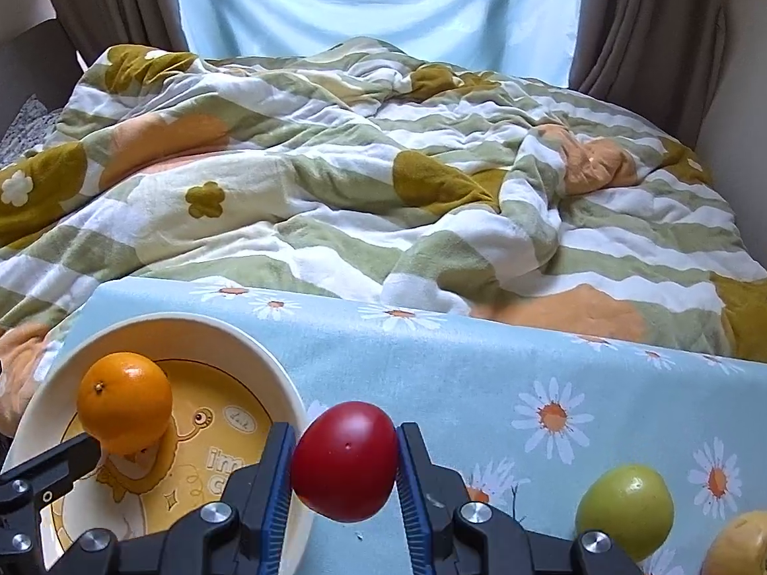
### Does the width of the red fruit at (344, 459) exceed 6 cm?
no

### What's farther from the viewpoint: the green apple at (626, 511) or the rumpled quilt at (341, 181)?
The rumpled quilt, it's more distant.

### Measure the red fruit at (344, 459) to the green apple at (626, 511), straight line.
About 15.1 cm, straight-line.

